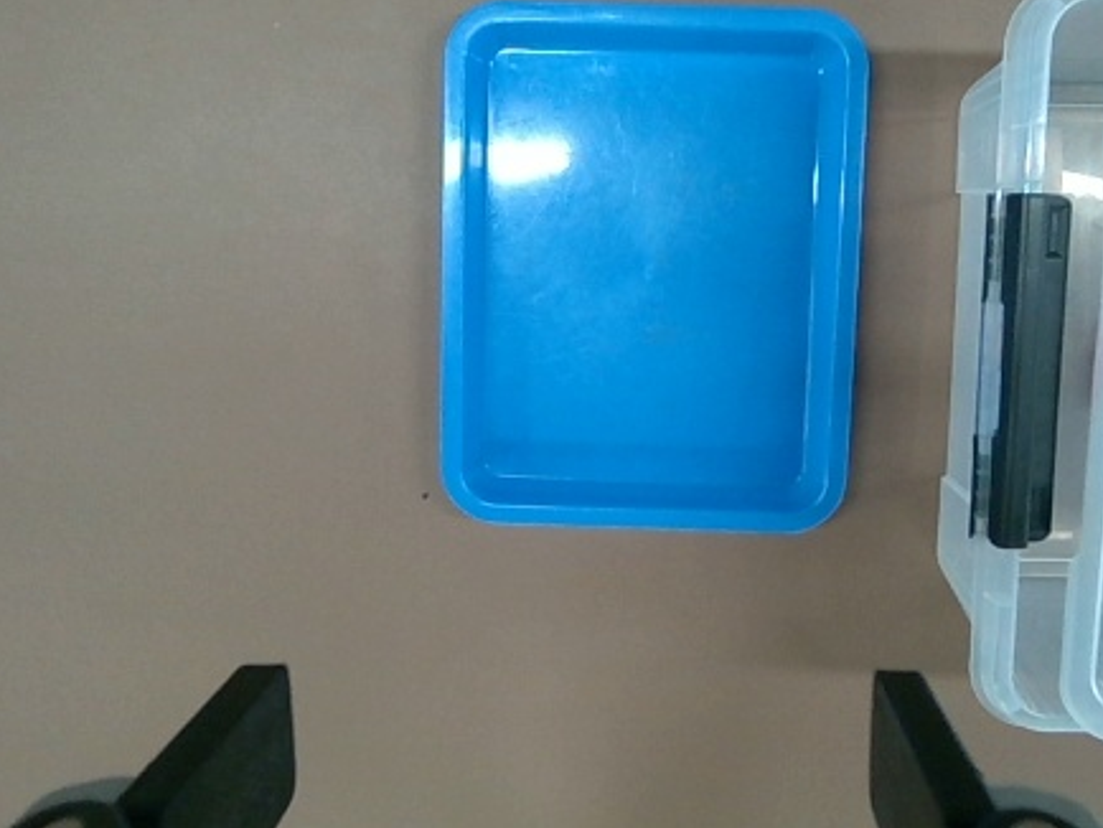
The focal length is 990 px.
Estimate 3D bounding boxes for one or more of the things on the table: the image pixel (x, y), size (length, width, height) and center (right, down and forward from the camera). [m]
blue plastic tray: [654, 212], [0.328, 0.259, 0.027], [0.063, -0.091, 0.632] m

